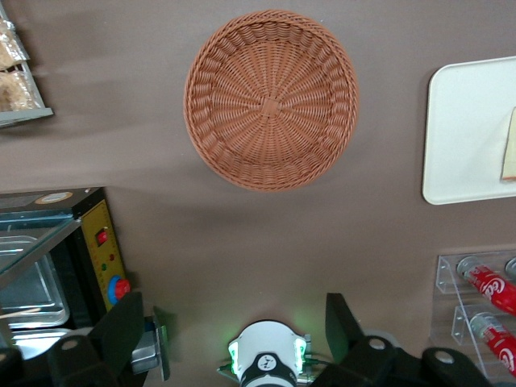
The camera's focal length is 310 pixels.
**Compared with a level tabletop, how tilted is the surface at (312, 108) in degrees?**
1

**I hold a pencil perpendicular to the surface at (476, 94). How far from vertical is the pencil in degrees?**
0

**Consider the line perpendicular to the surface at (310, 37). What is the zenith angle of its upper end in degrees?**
61

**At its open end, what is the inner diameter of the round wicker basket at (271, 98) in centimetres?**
27

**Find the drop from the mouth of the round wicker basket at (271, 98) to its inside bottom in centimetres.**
4

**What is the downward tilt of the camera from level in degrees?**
70

